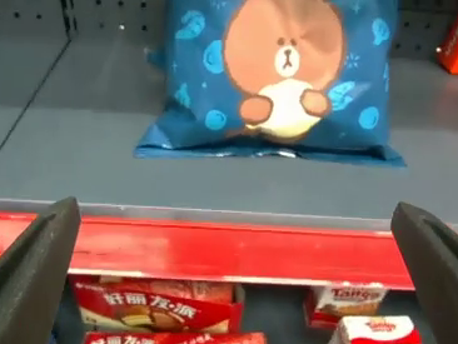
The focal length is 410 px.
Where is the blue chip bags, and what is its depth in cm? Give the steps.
Position in the image: (268, 63)
Endpoints: (167, 83), (388, 83)
Size in the image = 388 − 167 = 221 px
Actual size ≈ 18.4 cm
Distance = focal length × actual size / size in the image = 410 × 18.4 / 221 = 34.1 cm
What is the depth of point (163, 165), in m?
0.32
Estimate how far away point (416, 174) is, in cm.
33.7
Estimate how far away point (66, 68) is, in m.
0.42
